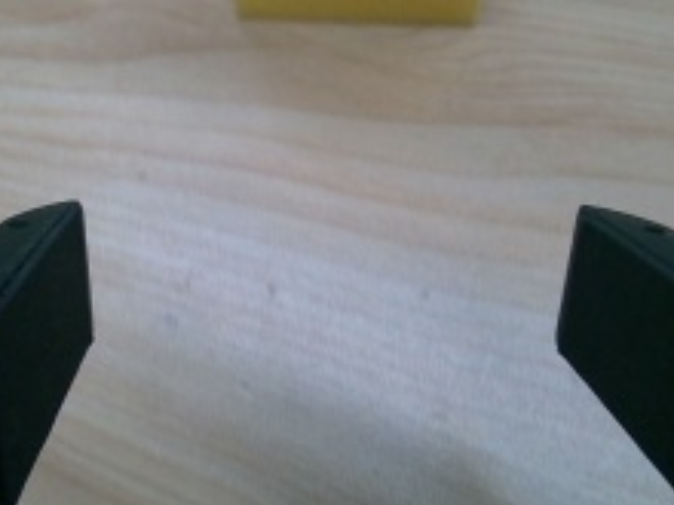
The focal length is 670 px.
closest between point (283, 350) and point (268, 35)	point (283, 350)
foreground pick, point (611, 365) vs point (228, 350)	point (611, 365)
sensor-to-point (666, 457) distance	0.079 metres
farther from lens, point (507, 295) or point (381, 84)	point (381, 84)
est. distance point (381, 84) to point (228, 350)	0.085 metres
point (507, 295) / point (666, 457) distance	0.071 metres
